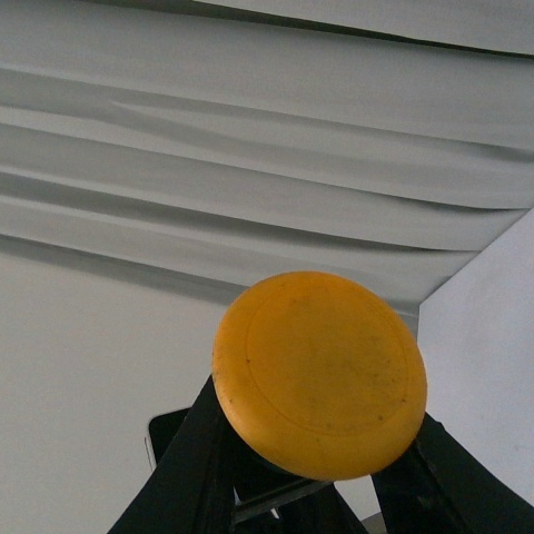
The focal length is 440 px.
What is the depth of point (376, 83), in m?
0.40
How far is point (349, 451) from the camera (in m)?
0.07
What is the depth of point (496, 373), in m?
0.57
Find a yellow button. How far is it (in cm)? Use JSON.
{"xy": [319, 367], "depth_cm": 7.1}
